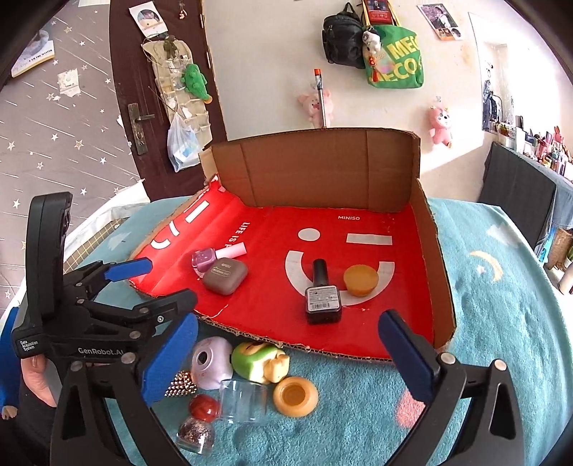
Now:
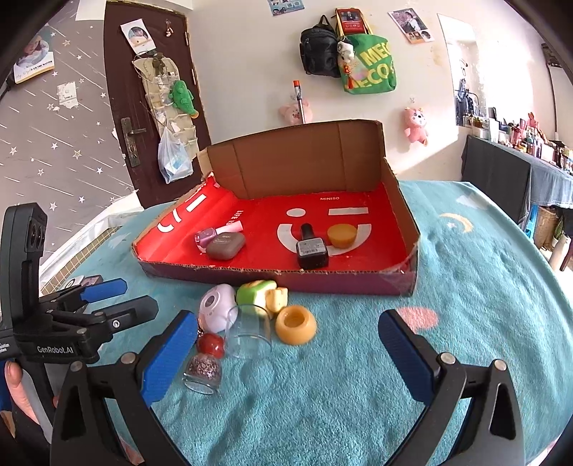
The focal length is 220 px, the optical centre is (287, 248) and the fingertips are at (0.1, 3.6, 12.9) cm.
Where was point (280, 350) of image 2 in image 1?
[275, 421]
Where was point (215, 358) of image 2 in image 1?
[208, 424]
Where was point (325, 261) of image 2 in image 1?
[337, 315]
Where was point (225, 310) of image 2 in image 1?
[218, 376]
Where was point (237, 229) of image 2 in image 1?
[240, 253]
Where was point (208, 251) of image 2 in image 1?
[205, 281]
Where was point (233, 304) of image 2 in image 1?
[227, 369]
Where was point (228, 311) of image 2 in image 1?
[221, 379]
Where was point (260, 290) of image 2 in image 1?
[258, 361]
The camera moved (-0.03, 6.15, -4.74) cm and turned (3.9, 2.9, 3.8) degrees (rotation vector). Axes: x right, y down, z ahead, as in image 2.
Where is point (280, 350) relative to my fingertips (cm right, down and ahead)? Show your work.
Match in image 1: (275, 421)
Lens distortion: too large to triangulate
Depth ≈ 17.5 cm
Right of the camera ≈ -0.6 cm
Down from the camera ≈ 8.7 cm
Offset = (right, down, depth) - fingertips = (-0.6, 8.7, 17.5) - (0.1, 3.6, 12.9) = (-0.7, 5.1, 4.6) cm
Would the fingertips close on that exact spot? no
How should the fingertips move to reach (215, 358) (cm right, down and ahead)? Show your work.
Match in image 1: (208, 424)
Lens distortion: too large to triangulate
Depth ≈ 15.8 cm
Right of the camera ≈ -5.9 cm
Down from the camera ≈ 9.0 cm
Offset = (right, down, depth) - fingertips = (-5.9, 9.0, 15.8) - (0.1, 3.6, 12.9) = (-6.0, 5.4, 2.9) cm
Would the fingertips close on that exact spot? no
